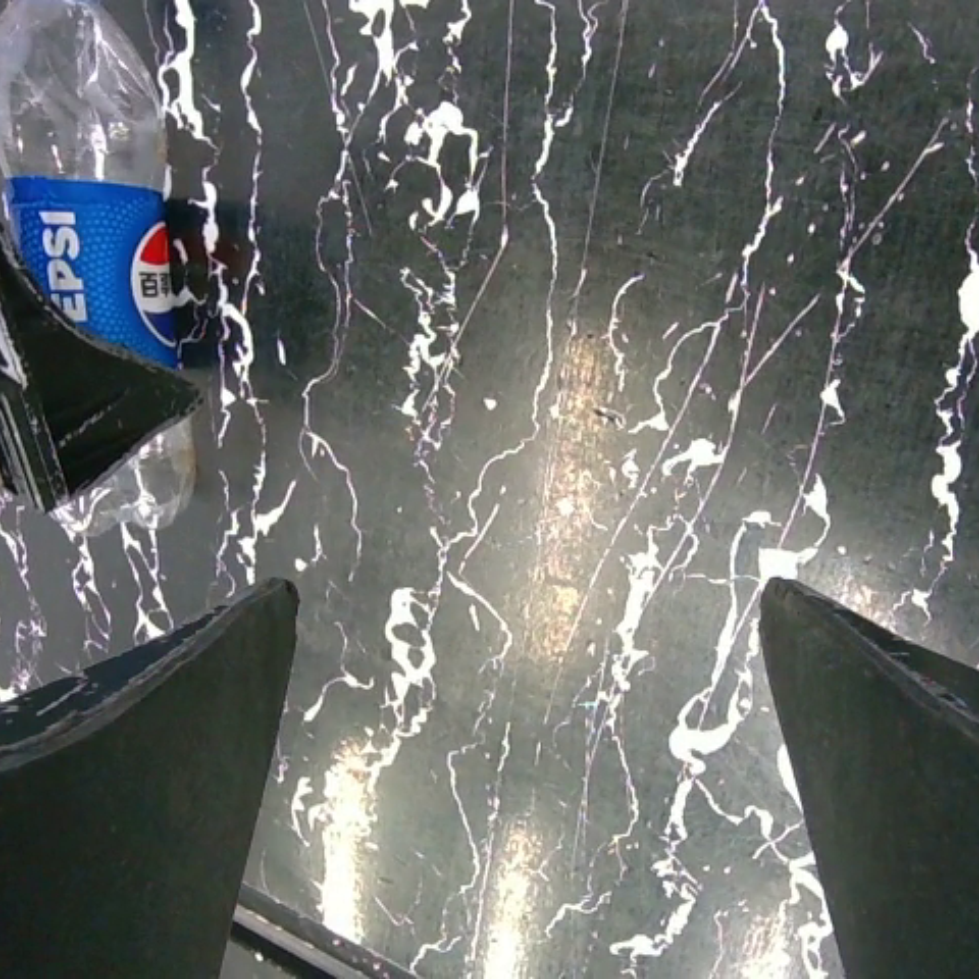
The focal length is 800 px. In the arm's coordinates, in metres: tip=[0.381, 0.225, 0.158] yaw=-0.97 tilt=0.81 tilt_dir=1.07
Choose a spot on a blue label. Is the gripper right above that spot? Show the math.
Blue label: at (90, 239)
Where the gripper would land: (713, 487)
Error right in the picture ≈ -0.229 m
Error up in the picture ≈ 0.092 m
Picture right, in the arm's axes = (cos(yaw), sin(yaw)) = (cos(-0.97), sin(-0.97)) = (0.565, -0.825)
Picture up, in the arm's axes = (-sin(yaw), cos(yaw)) = (0.825, 0.565)
Move = error right * picture right + error up * picture up = -0.229 * (0.565, -0.825) + 0.092 * (0.825, 0.565) = (-0.053, 0.241) m
Goal = tip + move = (0.381, 0.225) + (-0.053, 0.241) = (0.328, 0.466) m
Distance to move = sqrt((-0.053)^2 + 0.241^2) = 0.247 m
Lined up (within 0.02 m)? 0.247 >= 0.02, so no
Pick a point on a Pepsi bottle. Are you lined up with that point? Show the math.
Pepsi bottle: at (68, 90)
Where the gripper would land: (713, 487)
Error right in the picture ≈ -0.298 m
Error up in the picture ≈ 0.169 m
Picture right, in the arm's axes = (cos(yaw), sin(yaw)) = (cos(-0.97), sin(-0.97)) = (0.565, -0.825)
Picture up, in the arm's axes = (-sin(yaw), cos(yaw)) = (0.825, 0.565)
Move = error right * picture right + error up * picture up = -0.298 * (0.565, -0.825) + 0.169 * (0.825, 0.565) = (-0.029, 0.341) m
Goal = tip + move = (0.381, 0.225) + (-0.029, 0.341) = (0.352, 0.566) m
Distance to move = sqrt((-0.029)^2 + 0.341^2) = 0.342 m
Lined up (within 0.02 m)? 0.342 >= 0.02, so no
